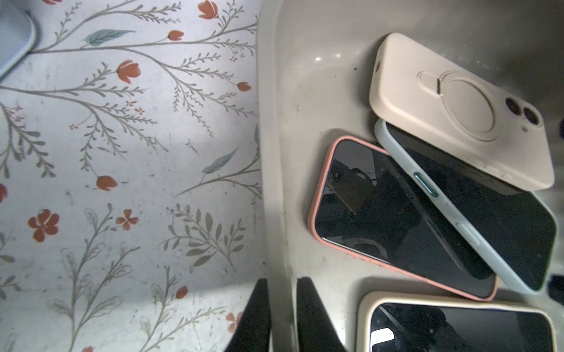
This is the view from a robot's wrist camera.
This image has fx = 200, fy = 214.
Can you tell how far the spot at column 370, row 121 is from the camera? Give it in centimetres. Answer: 15.0 cm
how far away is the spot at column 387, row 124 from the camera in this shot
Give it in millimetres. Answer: 135 mm
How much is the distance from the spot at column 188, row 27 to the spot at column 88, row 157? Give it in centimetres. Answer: 11.2 cm
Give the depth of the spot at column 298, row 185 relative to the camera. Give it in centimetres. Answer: 13.8 cm
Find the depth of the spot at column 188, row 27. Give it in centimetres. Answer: 15.1 cm
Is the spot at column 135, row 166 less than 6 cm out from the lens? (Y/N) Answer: N
